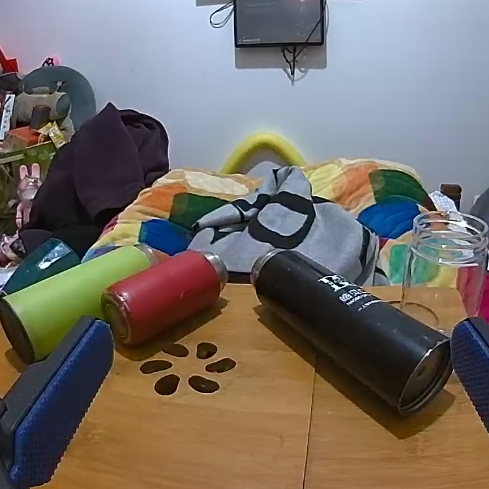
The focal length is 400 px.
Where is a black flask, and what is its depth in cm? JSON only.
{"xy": [353, 324], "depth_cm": 28.5}
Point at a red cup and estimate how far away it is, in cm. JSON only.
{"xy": [164, 298], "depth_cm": 34.7}
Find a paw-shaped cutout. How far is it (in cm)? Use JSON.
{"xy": [190, 366], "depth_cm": 32.0}
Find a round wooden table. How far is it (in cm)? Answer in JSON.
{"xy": [262, 480], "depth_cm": 20.8}
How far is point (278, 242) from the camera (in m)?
0.652
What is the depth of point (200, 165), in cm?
201.7
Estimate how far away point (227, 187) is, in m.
1.102
